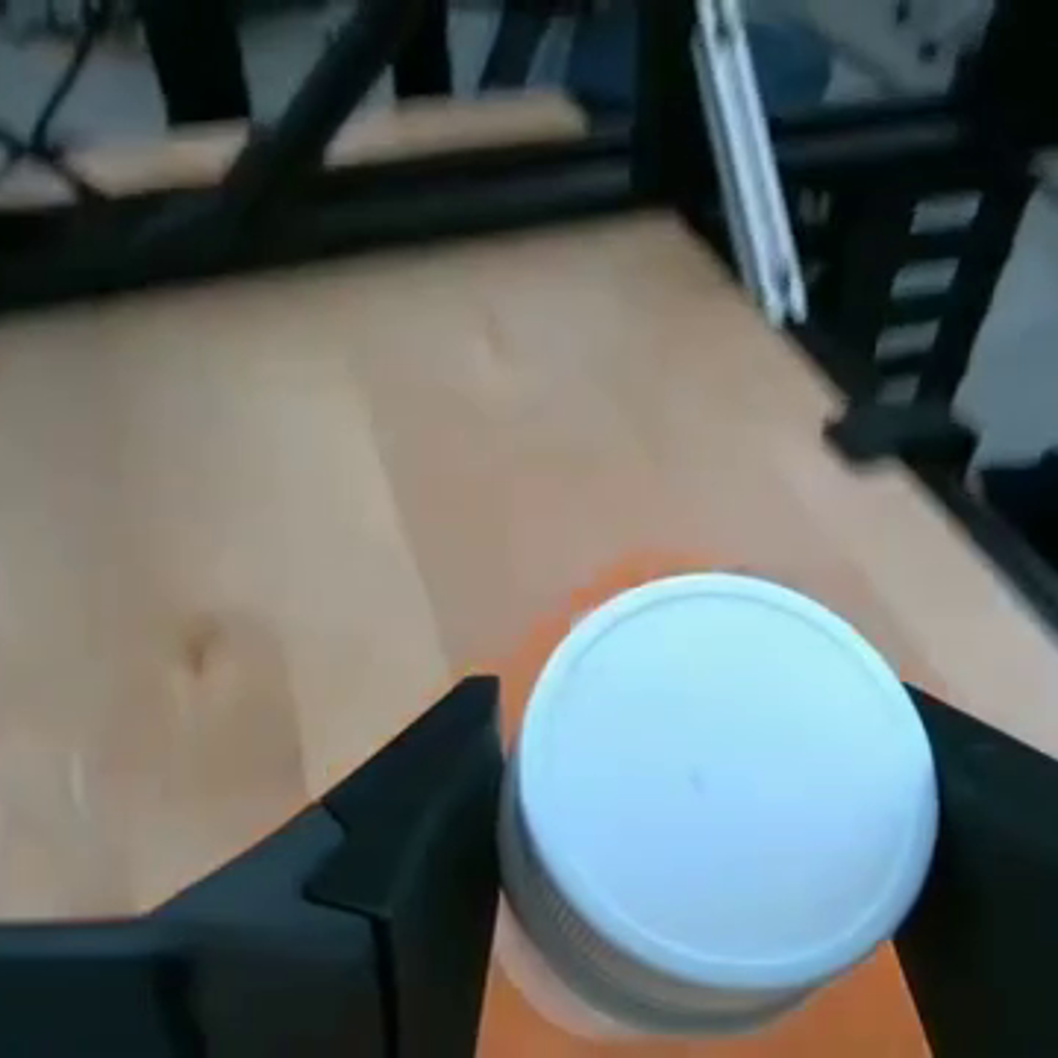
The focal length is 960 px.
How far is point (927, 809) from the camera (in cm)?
8.1
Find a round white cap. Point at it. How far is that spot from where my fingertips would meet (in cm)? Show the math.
Where the fingertips would meet: pixel (666, 706), depth ≈ 11.0 cm
Round white cap: pixel (724, 765), depth ≈ 7.4 cm
Ahead = object depth − fingertip depth = 7.4 − 11.0 = -3.6 cm
Right of the fingertips ≈ 0.1 cm
Down from the fingertips ≈ -0.2 cm
Distance = √(ahead² + right² + down²) = √((-3.6)² + 0.1² + (-0.2)²) = 3.6 cm
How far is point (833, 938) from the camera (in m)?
0.070
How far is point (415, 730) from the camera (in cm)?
9.1
